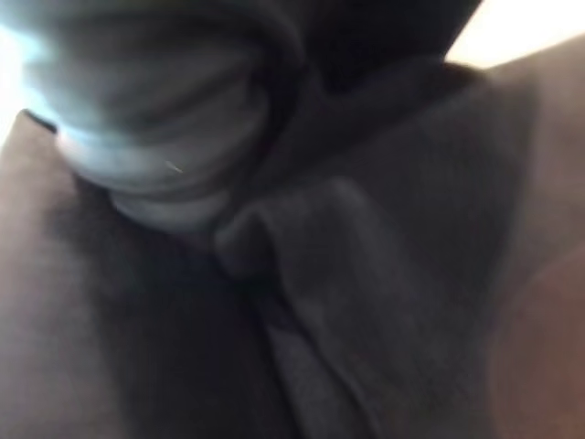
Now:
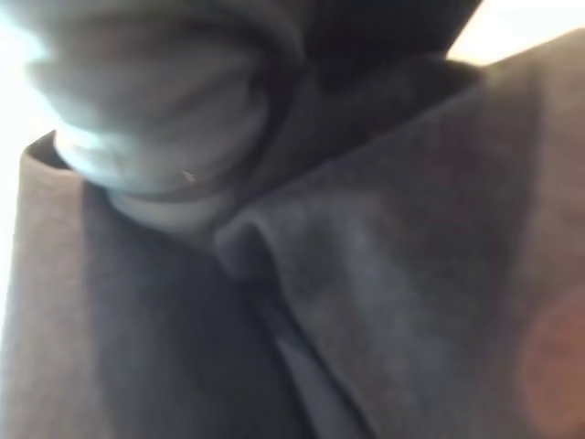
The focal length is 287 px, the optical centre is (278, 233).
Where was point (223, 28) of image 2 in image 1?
on the gripper
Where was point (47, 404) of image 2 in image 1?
out of view
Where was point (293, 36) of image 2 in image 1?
on the gripper
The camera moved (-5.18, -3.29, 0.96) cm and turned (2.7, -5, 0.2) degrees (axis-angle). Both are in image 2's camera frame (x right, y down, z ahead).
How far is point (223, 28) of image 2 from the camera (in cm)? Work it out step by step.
Match in image 1: it moves with the camera, so can't triangulate
Depth by eye ≈ 5.7 cm
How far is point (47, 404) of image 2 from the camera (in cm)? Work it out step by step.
Match in image 1: out of view, so can't triangulate
Depth by eye ≈ 6.2 cm
